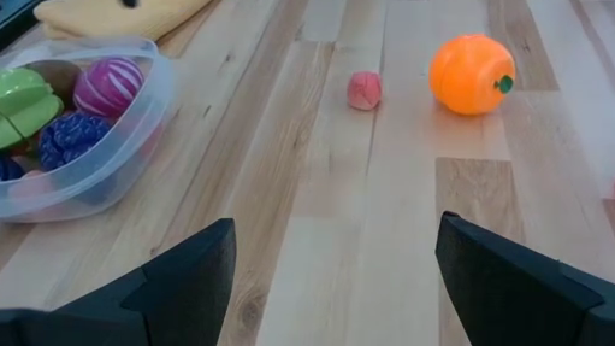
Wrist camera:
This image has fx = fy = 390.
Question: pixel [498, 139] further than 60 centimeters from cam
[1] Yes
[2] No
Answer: [2]

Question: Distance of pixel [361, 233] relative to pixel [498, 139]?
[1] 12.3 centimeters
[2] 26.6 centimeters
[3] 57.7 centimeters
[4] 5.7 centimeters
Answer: [1]

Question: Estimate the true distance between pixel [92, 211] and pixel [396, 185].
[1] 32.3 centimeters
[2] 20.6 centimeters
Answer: [2]

